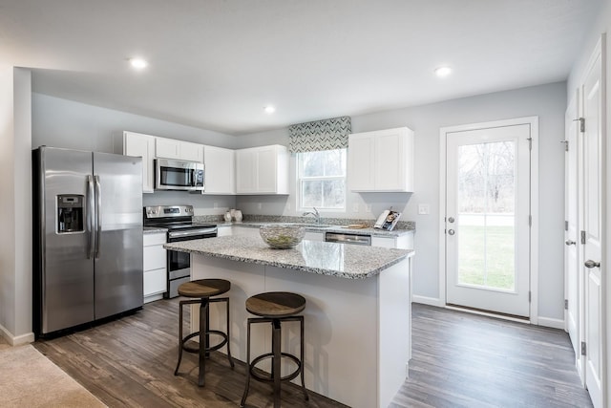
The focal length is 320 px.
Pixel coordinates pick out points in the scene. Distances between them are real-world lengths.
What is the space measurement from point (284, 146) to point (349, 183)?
149 centimetres

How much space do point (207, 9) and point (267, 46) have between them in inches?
22.8

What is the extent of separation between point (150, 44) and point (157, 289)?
2879 mm

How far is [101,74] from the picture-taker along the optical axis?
9.67 feet

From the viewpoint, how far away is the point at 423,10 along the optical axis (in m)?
1.97

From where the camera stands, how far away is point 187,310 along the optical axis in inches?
144

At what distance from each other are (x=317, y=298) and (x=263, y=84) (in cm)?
225

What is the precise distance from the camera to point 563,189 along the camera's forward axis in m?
3.16

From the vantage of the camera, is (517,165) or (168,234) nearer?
(517,165)

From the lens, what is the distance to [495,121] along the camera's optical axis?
11.5ft

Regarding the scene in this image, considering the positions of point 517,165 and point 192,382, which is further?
point 517,165

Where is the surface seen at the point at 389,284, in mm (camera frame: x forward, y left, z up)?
(1964, -517, -496)

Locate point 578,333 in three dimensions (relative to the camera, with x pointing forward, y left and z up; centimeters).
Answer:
(243, -209, -99)

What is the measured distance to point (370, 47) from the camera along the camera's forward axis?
8.04 ft

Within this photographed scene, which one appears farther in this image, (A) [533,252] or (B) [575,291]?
(A) [533,252]

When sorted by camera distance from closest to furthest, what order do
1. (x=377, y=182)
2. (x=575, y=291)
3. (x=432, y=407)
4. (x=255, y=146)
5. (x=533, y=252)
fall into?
(x=432, y=407)
(x=575, y=291)
(x=533, y=252)
(x=377, y=182)
(x=255, y=146)

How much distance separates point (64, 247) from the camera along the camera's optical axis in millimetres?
3002

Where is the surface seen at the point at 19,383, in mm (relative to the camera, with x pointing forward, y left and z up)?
(2248, 2026, -1271)

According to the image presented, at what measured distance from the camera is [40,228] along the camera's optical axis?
2.89 metres

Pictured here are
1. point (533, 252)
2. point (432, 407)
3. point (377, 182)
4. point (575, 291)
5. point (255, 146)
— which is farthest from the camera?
point (255, 146)

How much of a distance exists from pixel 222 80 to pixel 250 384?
2.70 m

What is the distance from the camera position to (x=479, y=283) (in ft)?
11.9

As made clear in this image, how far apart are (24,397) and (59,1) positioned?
99.0 inches
